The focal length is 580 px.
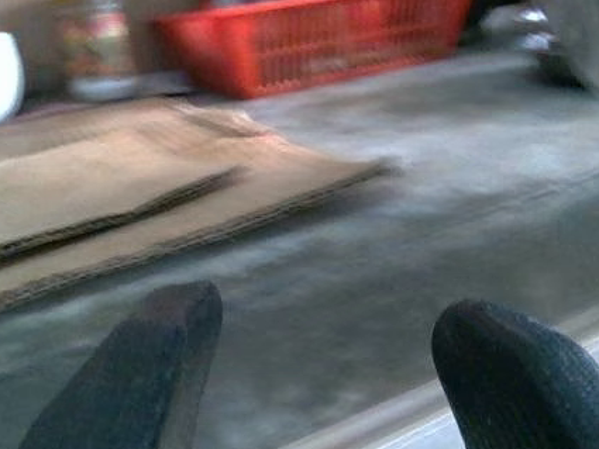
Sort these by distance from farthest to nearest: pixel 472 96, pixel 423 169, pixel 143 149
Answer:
pixel 472 96, pixel 143 149, pixel 423 169

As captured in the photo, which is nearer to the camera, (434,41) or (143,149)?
(143,149)

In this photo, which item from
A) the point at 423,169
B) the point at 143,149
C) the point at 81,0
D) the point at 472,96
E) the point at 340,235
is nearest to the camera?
the point at 340,235

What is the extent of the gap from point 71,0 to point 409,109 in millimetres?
361

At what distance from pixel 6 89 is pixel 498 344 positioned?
57.6 centimetres

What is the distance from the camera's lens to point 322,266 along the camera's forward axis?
20.1 cm

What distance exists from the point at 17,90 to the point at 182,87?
0.538 ft

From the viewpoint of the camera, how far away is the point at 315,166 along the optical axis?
274 mm

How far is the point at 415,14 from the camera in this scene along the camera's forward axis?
22.69 inches

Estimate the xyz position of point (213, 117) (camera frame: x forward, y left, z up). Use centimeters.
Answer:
(42.0, 6.3, 7.8)

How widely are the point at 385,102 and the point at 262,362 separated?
29.6cm

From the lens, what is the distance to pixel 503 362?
0.076 m

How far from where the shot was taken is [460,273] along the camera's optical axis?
0.726 ft

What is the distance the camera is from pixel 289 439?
0.214m

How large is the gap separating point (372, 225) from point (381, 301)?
0.103ft

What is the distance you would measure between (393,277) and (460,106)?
225mm

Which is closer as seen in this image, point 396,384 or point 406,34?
point 396,384

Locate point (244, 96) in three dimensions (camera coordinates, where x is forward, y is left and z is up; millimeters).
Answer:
(528, 51, 117)

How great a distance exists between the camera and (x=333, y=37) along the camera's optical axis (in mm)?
543

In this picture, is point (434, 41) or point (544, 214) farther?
point (434, 41)

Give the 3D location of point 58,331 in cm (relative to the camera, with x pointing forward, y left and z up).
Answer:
(17.2, 7.3, -3.3)

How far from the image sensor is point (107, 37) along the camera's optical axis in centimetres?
57.5

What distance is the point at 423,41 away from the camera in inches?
23.58
